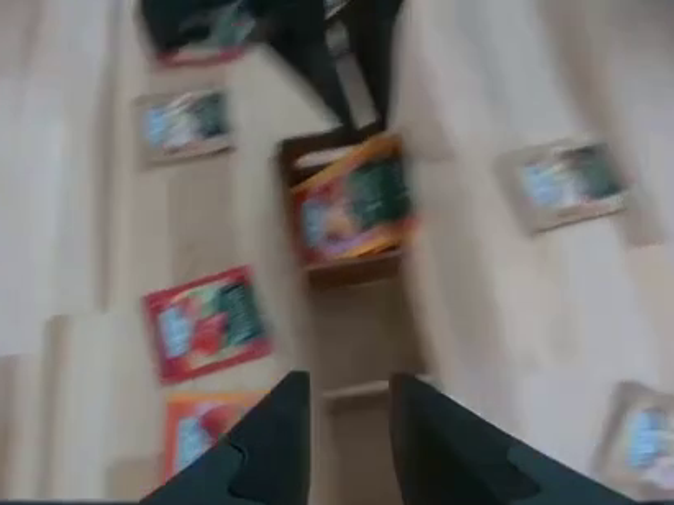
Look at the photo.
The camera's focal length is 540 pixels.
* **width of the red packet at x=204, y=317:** 7.1 cm
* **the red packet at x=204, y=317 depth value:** 35.9 cm
